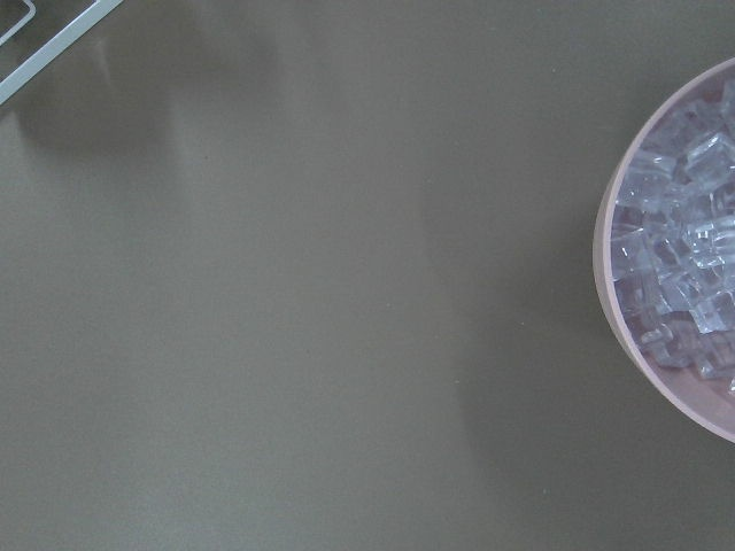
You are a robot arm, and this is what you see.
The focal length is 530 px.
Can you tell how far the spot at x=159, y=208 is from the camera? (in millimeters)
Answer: 372 millimeters.
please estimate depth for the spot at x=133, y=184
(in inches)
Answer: 14.7 inches.
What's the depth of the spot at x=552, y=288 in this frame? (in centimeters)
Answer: 35.2 centimeters.
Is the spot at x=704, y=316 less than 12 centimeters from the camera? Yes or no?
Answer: No.
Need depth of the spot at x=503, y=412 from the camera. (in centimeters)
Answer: 35.4 centimeters.
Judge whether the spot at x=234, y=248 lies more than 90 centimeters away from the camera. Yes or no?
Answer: No.
